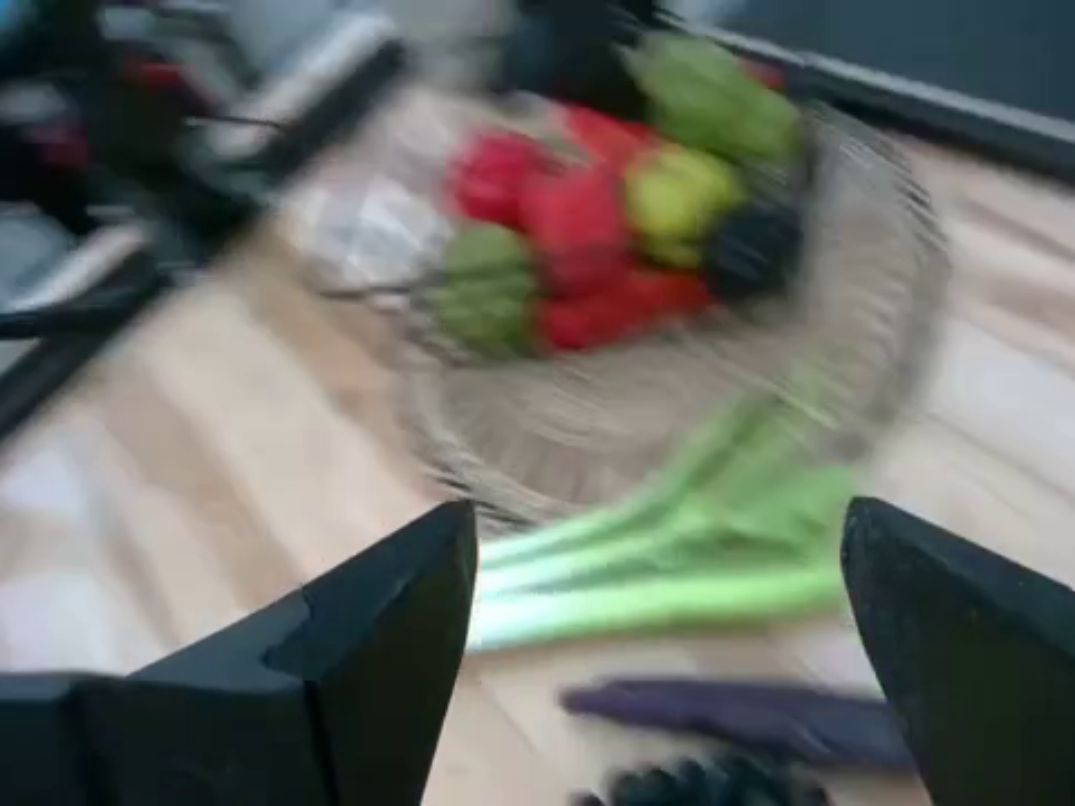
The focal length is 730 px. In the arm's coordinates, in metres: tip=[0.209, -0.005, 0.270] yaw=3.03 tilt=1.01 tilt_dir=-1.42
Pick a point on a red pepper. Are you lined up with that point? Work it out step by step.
Red pepper: at (502, 157)
Going straight down, the gripper lands at: (841, 770)
Offset right in the image ≈ -0.150 m
Offset up in the image ≈ 0.380 m
Image right, in the arm's axes = (cos(yaw), sin(yaw)) = (cos(3.03), sin(3.03)) = (-0.994, 0.111)
Image up, in the arm's axes = (-sin(yaw), cos(yaw)) = (-0.111, -0.994)
Move = offset right · image right + offset up · image up = -0.150 · (-0.994, 0.111) + 0.380 · (-0.111, -0.994) = (0.107, -0.394) m
New position = tip + move = (0.209, -0.005) + (0.107, -0.394) = (0.316, -0.399) m
Distance to move = √(0.107² + (-0.394)²) = 0.408 m
Lined up (within 0.02 m)? 0.408 ≥ 0.02, so no
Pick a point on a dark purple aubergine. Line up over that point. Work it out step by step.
Dark purple aubergine: at (829, 728)
Going straight down, the gripper lands at: (841, 770)
Offset right in the image ≈ -0.002 m
Offset up in the image ≈ 0.015 m
Image right, in the arm's axes = (cos(yaw), sin(yaw)) = (cos(3.03), sin(3.03)) = (-0.994, 0.111)
Image up, in the arm's axes = (-sin(yaw), cos(yaw)) = (-0.111, -0.994)
Move = offset right · image right + offset up · image up = -0.002 · (-0.994, 0.111) + 0.015 · (-0.111, -0.994) = (0.000, -0.015) m
New position = tip + move = (0.209, -0.005) + (0.000, -0.015) = (0.209, -0.020) m
Distance to move = √(0.000² + (-0.015)²) = 0.015 m
Lined up before the move (within 0.02 m)? 0.015 < 0.02, so yes
